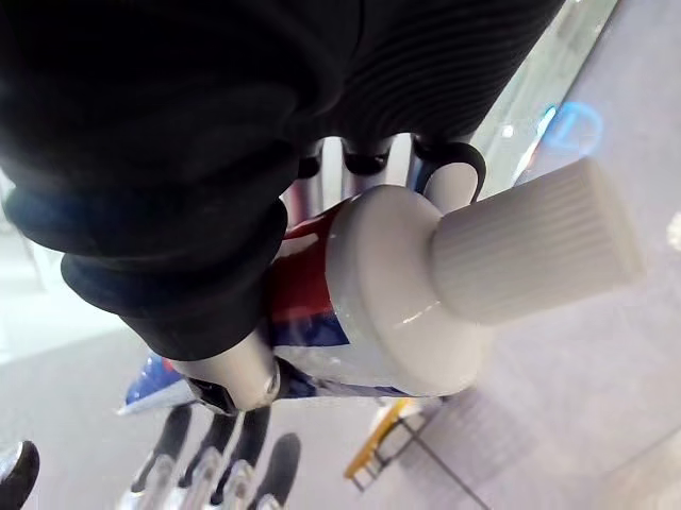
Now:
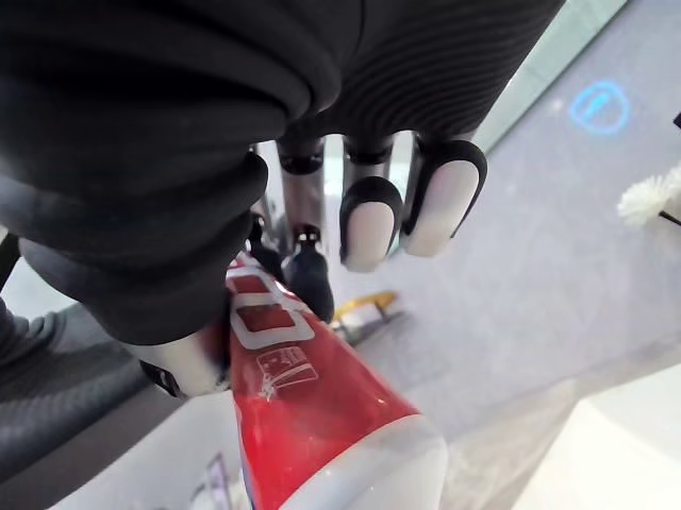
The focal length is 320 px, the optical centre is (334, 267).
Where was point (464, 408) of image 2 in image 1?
[572, 484]
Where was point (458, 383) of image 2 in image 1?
[553, 455]
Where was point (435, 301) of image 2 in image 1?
[493, 366]
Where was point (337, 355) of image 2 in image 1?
moved
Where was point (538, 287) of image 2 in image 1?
[604, 328]
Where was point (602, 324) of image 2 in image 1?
out of view
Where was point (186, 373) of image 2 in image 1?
on the gripper
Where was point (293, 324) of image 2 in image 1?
moved
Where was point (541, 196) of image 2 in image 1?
hidden
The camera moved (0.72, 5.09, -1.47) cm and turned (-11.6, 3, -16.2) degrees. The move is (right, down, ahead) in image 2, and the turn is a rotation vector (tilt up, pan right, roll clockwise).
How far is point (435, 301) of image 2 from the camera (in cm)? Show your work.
Match in image 1: (493, 366)
Lens distortion: small
Corrected for the turn = (493, 366) rotated by (11.6, -3, 16.2) degrees = (443, 332)
Shift in y = 332 - 301 = 31 px
Pixels from centre = 332 - 267 = 65 px
Depth = (focal length * move down - pixels from centre * move ahead) / shift = (320 * 5.09 - 65 * (-1.47)) / 31 = (1628.8 - (-95.55)) / 31 = 1724.35 / 31 = 55.6 cm
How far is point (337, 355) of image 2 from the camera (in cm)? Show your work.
Match in image 1: it moved, so can't triangulate
Depth by eye: about 7.3 cm
